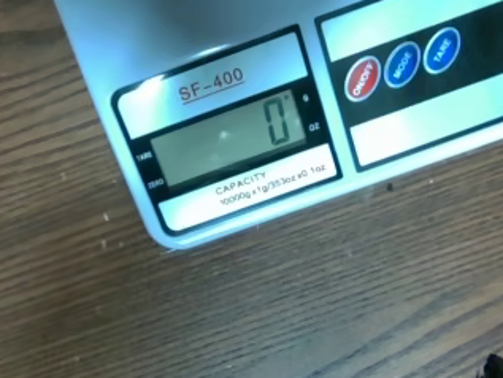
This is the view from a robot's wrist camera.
How long is the display from one end to the other? Use meters.
It comes to about 0.052 m.

Ignore everything else; how wide is the display? Use meters.
0.018 m wide.

Say the depth of the scale. Use meters.
Somewhere near 0.177 m.

